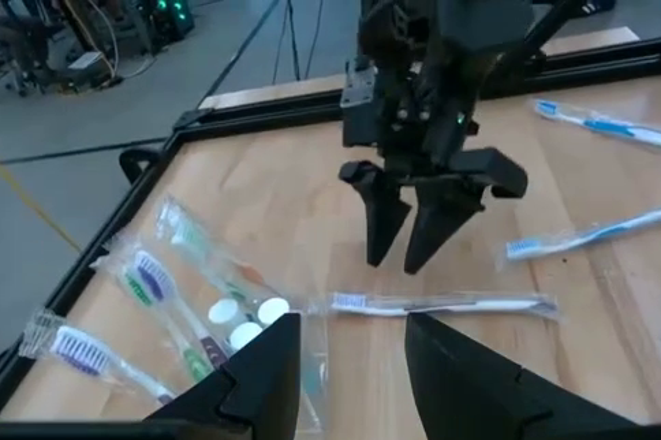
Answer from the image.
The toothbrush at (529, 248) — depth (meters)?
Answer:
0.408 m
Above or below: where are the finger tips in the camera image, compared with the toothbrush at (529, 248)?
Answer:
Below
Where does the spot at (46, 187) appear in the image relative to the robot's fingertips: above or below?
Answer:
Above
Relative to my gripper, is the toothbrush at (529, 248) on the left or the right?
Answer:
Right
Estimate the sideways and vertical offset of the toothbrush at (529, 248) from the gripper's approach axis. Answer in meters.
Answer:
0.192 m to the right / 0.082 m down
